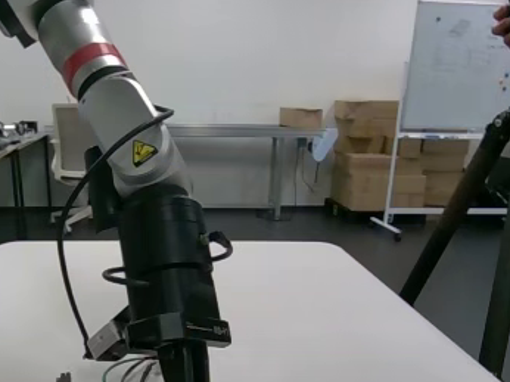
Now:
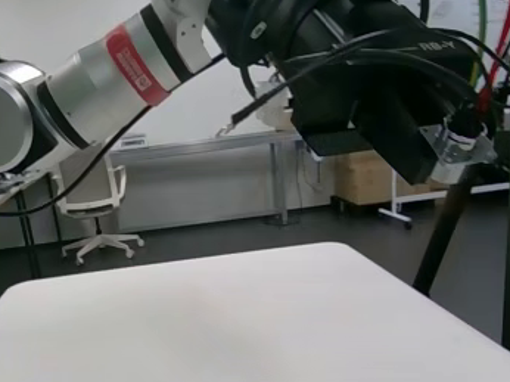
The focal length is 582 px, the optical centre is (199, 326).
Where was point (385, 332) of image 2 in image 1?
[370, 337]
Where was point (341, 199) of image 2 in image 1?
[335, 203]
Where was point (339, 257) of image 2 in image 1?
[333, 259]
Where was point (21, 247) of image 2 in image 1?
[10, 207]
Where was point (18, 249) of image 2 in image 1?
[7, 209]
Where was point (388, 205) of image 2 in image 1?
[380, 215]
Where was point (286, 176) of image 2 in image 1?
[284, 172]
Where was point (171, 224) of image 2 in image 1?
hidden
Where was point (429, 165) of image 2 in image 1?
moved
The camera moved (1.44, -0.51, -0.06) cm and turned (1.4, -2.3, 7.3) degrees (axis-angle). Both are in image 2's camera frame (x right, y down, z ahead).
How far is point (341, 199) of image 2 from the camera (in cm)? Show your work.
In image 1: (335, 203)
Lens distortion: small
With the camera's turn undone = (335, 203) rotated by (-1.4, 2.3, -7.3) degrees = (343, 199)
Disparity in x = 343 - 341 = 2 px, too small to triangulate
Depth by eye ≈ 541.2 cm
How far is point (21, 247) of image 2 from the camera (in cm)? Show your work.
In image 1: (10, 207)
Lens distortion: small
With the camera's turn undone = (10, 207) rotated by (-1.4, 2.3, -7.3) degrees = (24, 246)
Disparity in x = 24 - 21 = 3 px, too small to triangulate
Depth by eye ≈ 521.9 cm
